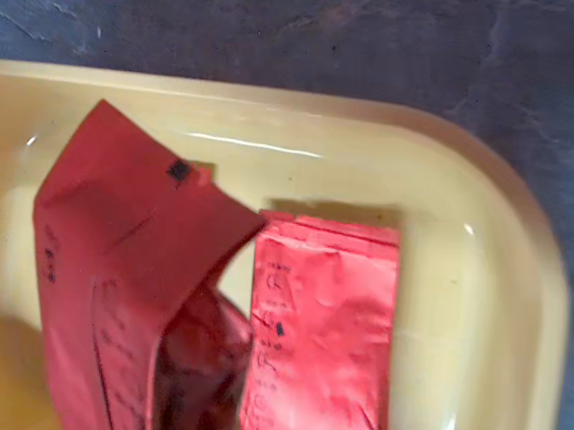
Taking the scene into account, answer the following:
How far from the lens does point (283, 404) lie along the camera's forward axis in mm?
236

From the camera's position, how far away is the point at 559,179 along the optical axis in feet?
0.73

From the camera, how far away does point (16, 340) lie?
275 mm

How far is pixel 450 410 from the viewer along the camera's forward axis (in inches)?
9.28

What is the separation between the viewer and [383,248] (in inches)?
8.94

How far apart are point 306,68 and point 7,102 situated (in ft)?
0.44

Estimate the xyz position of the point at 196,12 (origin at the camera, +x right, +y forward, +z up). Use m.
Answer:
(-0.047, 0.283, 0.097)

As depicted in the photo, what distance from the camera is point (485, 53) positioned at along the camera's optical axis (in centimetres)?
23.2

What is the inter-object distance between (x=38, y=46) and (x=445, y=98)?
239mm

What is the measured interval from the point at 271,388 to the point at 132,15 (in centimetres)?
19.3

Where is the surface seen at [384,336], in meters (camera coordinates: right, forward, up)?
(0.032, 0.228, -0.040)

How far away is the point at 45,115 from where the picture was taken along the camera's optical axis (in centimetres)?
24.7

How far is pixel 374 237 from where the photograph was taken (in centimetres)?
22.8

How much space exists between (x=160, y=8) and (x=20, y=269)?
149 mm

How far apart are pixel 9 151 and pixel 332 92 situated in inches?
6.05

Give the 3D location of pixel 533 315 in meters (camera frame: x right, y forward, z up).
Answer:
(0.062, 0.177, -0.024)

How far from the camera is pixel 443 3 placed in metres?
0.24

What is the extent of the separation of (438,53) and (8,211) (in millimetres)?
208
